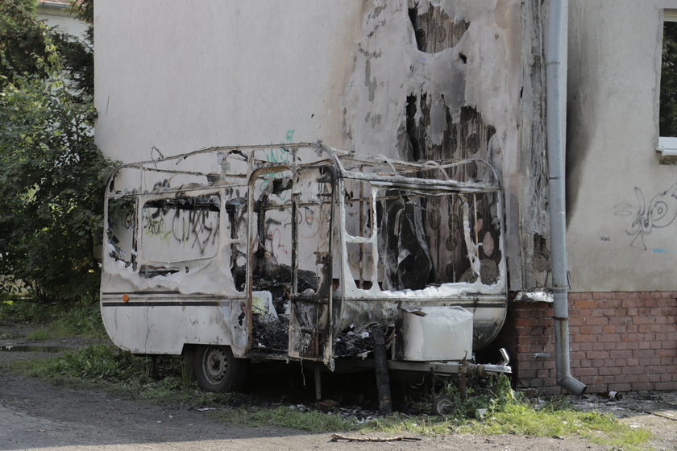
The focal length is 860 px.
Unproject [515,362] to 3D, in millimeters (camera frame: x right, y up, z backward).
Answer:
(1716, -1333, -8297)

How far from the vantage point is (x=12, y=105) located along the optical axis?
16.1m

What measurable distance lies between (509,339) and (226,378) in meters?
2.80

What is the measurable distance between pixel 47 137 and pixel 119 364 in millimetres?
6575

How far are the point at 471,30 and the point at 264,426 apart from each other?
4.63 m

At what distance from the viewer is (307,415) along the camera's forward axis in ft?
23.5

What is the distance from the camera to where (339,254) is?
718cm

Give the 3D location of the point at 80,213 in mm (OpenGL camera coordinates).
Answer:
(-4376, 199, -14531)

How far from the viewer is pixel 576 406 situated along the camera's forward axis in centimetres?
795

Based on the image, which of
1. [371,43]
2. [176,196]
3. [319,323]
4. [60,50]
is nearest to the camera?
[319,323]

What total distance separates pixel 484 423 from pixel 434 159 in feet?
10.6

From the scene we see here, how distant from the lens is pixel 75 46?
1767 cm

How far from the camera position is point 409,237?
30.3 ft

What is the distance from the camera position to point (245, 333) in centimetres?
788

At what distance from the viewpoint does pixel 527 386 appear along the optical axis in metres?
8.30

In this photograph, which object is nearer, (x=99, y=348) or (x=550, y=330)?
(x=550, y=330)

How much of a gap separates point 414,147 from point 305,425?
3814 millimetres

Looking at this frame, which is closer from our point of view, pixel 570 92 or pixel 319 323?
pixel 319 323

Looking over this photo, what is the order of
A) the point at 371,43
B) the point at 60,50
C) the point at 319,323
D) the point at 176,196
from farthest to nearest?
the point at 60,50, the point at 371,43, the point at 176,196, the point at 319,323

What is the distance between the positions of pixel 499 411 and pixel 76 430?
3.48 m

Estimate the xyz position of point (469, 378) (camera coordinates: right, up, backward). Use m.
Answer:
(1.24, -1.45, -8.10)

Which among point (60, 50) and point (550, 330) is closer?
point (550, 330)

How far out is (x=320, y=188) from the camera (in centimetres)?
872
